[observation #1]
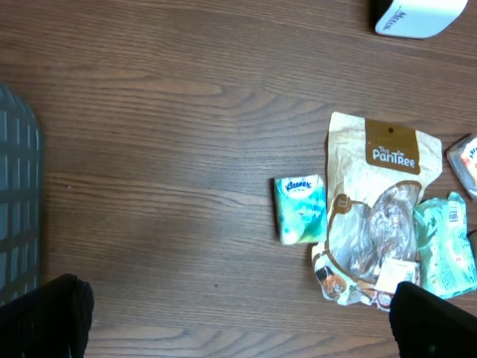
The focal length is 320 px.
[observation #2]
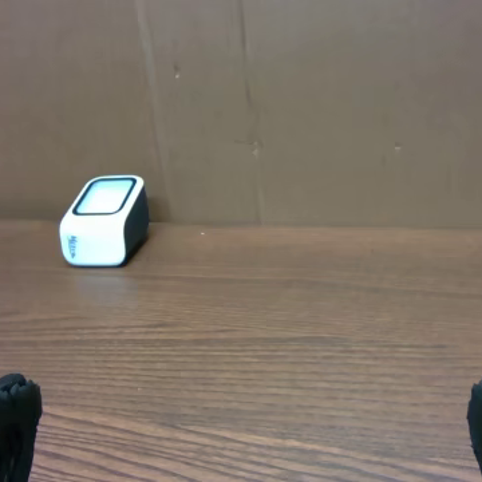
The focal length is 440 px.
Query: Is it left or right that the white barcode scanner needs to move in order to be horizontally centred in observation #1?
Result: left
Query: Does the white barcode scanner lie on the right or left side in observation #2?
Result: left
